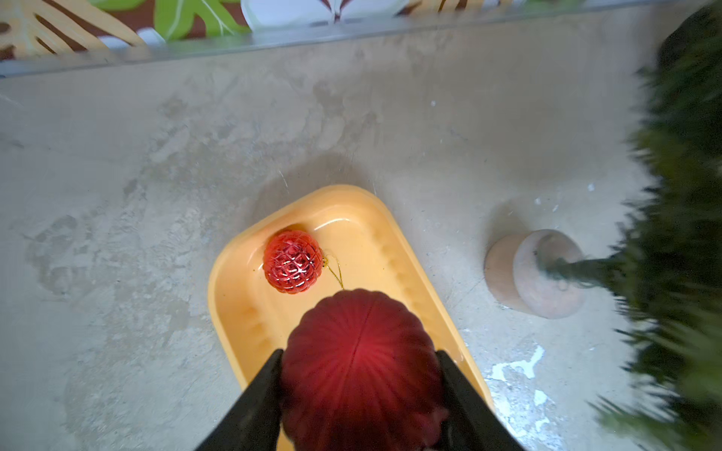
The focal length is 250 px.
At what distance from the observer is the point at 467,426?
6.5 centimetres

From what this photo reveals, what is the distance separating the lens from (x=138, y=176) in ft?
0.907

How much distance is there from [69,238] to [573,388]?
0.547m

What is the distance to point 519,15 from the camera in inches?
13.52

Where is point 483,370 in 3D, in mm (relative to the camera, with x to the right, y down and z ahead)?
(130, 144, 264)

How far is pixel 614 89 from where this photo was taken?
329mm

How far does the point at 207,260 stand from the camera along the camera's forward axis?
0.874 feet

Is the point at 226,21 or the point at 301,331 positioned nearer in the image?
the point at 301,331

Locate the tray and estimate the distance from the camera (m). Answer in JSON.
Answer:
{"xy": [234, 308], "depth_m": 0.222}

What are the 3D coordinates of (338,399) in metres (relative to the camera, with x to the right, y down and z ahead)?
(-0.005, 0.044, 0.068)

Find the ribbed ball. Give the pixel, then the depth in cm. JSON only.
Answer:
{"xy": [357, 332], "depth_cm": 7.8}

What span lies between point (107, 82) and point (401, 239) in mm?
378

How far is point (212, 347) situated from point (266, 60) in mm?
310

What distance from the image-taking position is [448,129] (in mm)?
306

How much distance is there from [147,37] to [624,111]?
2.015ft

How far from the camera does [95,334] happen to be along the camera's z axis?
249 mm

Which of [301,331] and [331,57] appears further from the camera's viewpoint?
[331,57]

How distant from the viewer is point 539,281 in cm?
23.0
